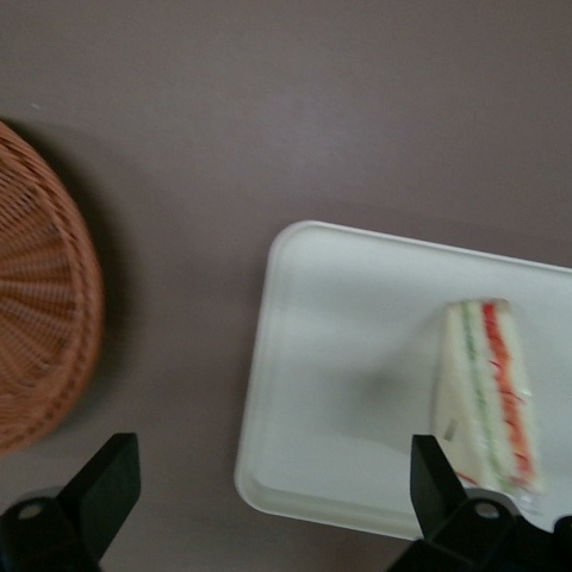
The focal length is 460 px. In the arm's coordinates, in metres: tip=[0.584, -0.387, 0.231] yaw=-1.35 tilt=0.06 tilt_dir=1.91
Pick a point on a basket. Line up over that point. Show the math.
Basket: at (14, 273)
Where the gripper would land: (312, 307)
Error right in the picture ≈ -0.245 m
Error up in the picture ≈ 0.033 m
Picture right, in the arm's axes = (cos(yaw), sin(yaw)) = (cos(-1.35), sin(-1.35)) = (0.219, -0.976)
Picture up, in the arm's axes = (-sin(yaw), cos(yaw)) = (0.976, 0.219)
Move = error right × picture right + error up × picture up = -0.245 × (0.219, -0.976) + 0.033 × (0.976, 0.219) = (-0.021, 0.246) m
Goal = tip + move = (0.584, -0.387) + (-0.021, 0.246) = (0.563, -0.141) m
Length of the move = √((-0.021)² + 0.246²) = 0.247 m
Lined up before moving (within 0.02 m)? 0.247 ≥ 0.02, so no
